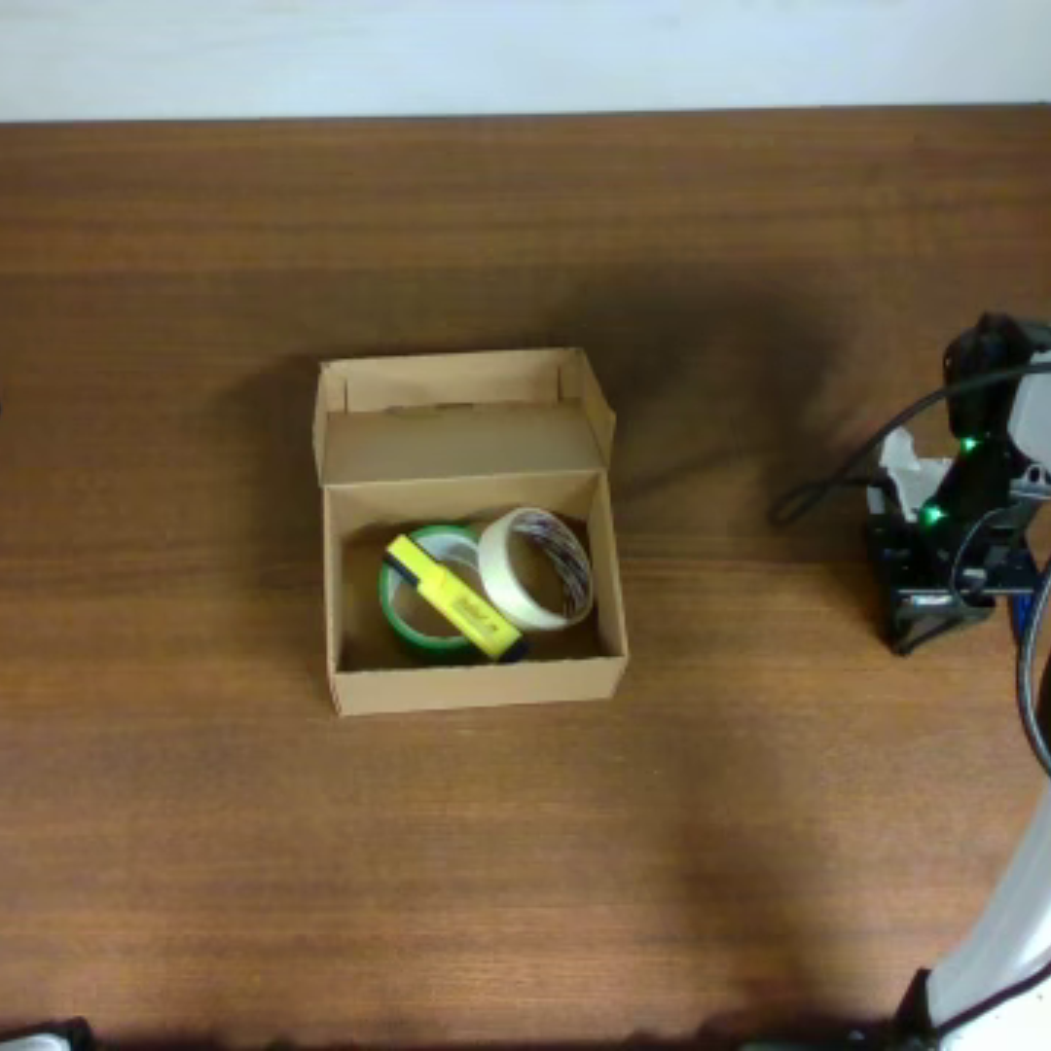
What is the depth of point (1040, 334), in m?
0.720
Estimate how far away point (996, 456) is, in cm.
77.1
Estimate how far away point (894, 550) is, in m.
0.860
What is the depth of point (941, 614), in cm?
85.5
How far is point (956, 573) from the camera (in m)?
0.836
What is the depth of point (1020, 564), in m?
0.862
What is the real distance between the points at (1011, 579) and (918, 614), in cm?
6.4
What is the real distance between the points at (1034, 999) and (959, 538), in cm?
28.7
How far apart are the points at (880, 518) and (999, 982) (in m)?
0.329
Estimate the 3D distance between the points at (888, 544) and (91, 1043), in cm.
56.6
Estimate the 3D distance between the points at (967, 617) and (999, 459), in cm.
13.2
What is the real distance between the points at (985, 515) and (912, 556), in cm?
7.1
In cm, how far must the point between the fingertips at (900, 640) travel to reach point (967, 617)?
8.3
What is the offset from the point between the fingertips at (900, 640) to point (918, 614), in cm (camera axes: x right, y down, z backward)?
-1.7, -2.4, 8.4
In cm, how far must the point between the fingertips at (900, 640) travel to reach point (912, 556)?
10.2
